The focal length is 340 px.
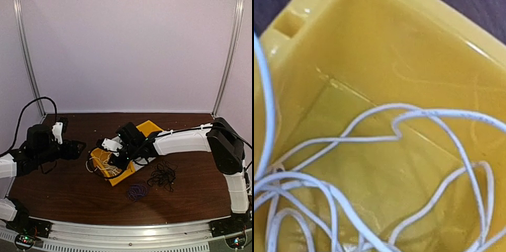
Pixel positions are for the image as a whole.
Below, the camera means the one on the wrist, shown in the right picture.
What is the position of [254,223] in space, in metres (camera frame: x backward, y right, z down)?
(-0.140, -0.054, 0.044)

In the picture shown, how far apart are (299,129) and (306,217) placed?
4.0 centimetres

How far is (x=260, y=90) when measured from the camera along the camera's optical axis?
8.2 centimetres

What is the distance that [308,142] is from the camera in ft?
0.504

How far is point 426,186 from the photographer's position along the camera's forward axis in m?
0.163

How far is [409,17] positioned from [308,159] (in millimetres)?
82

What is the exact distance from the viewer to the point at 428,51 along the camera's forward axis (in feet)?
0.346

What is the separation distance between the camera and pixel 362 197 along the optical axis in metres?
0.154

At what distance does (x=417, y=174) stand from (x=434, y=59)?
7.1 cm

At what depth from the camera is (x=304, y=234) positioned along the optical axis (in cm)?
14.4

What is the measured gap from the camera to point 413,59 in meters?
0.113

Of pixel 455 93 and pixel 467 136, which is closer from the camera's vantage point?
pixel 455 93

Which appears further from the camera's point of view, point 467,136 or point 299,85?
point 467,136

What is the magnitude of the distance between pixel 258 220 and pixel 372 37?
0.092m

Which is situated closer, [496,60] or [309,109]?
[496,60]

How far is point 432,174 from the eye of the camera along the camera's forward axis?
0.165 m

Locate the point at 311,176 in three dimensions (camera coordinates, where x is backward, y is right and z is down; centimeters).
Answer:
(-13.7, -2.8, 2.1)

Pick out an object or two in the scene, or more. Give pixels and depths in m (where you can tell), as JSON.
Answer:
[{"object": "yellow bin", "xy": [420, 38], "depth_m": 0.103}, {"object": "white cable", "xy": [327, 191]}]
